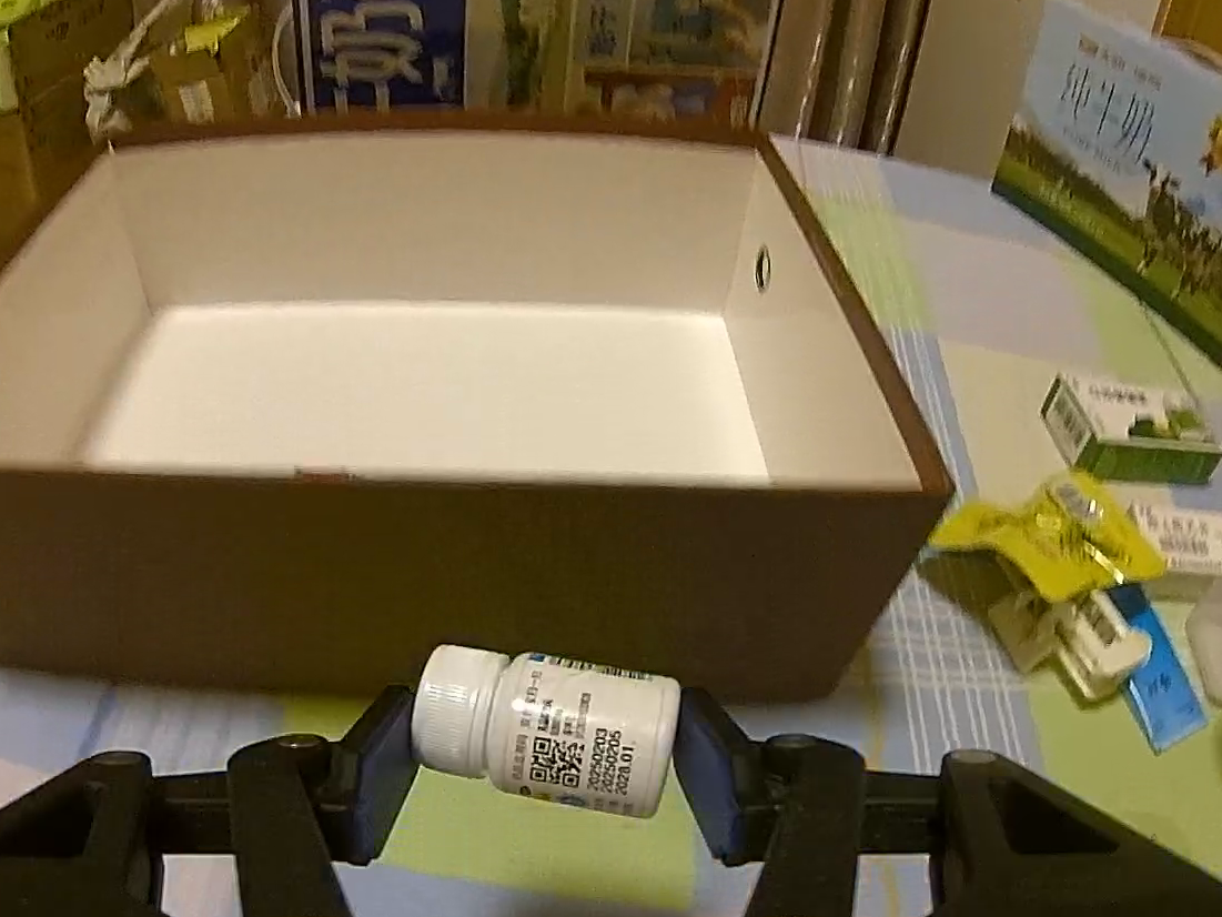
Give your best guess for how wide the small white bottle located at <554, 728> is. -> about 0.025 meters
